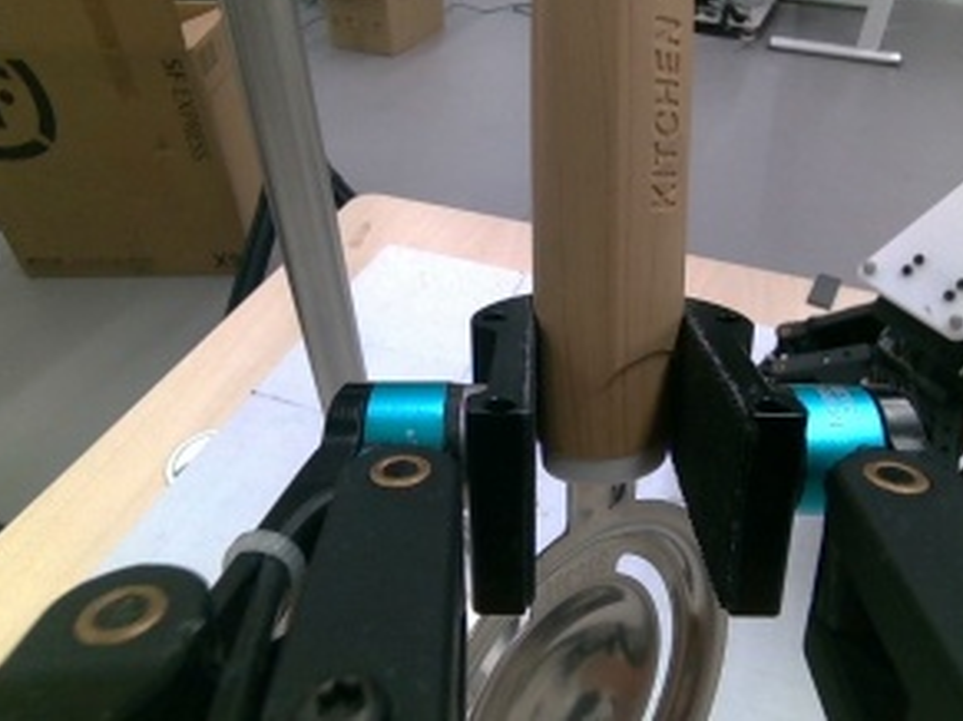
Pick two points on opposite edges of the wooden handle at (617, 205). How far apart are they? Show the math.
Real size ≈ 2.0 cm
Endpoints: (534, 205), (683, 205)
Size in the image = 683 − 534 = 149 px
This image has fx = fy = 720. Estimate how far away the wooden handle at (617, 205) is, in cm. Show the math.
Distance from the camera = focal length × real size ÷ size in the image = 720 × 2.0 ÷ 149 = 9.7 cm
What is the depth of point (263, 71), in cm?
18.0
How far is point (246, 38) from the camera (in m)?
0.175
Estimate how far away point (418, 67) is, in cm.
255.4
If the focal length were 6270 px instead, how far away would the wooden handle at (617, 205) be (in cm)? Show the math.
Distance from the camera = focal length × real size ÷ size in the image = 6270 × 2.0 ÷ 149 = 84.2 cm
